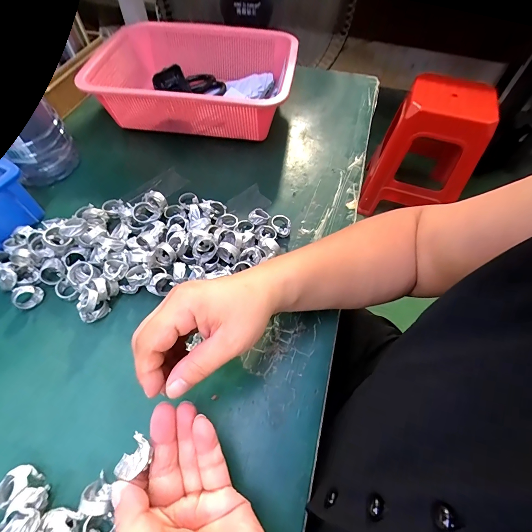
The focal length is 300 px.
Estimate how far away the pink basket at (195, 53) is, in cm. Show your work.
Endpoints: (77, 72), (290, 91)
Physical size ≈ 34.3 cm
Size in pixels = √((290 − 77)² + (91 − 72)²) = 214 px
Depth = focal length × physical size ÷ size in pixels = 300 × 34.3 ÷ 214 = 48.1 cm
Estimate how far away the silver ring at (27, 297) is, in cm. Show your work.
Endpoints: (11, 297), (43, 297)
Physical size ≈ 3.5 cm
Size in pixels = 43 − 11 = 32 px
Depth = focal length × physical size ÷ size in pixels = 300 × 3.5 ÷ 32 = 32.8 cm
